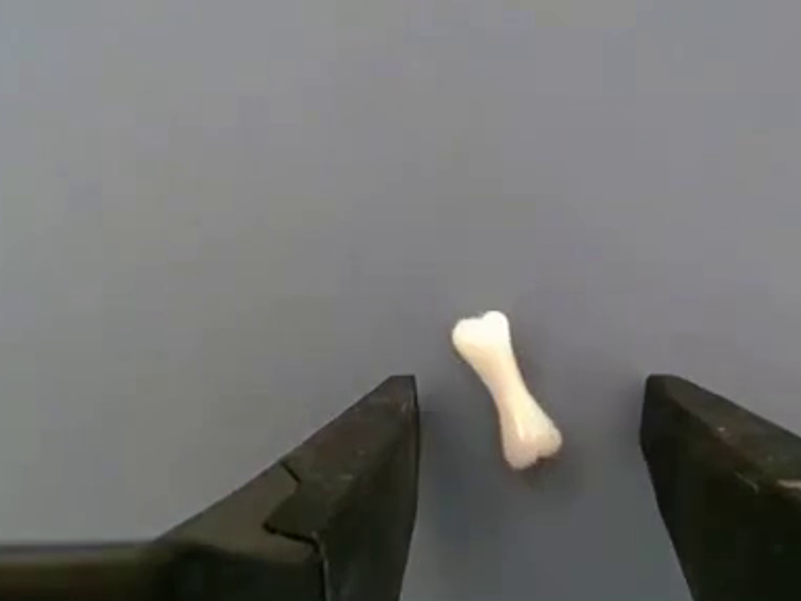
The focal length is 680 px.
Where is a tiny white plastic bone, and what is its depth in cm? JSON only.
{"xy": [503, 391], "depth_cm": 11.2}
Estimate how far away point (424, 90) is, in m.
0.126
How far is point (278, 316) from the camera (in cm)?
12.1
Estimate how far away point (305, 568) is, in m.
0.056
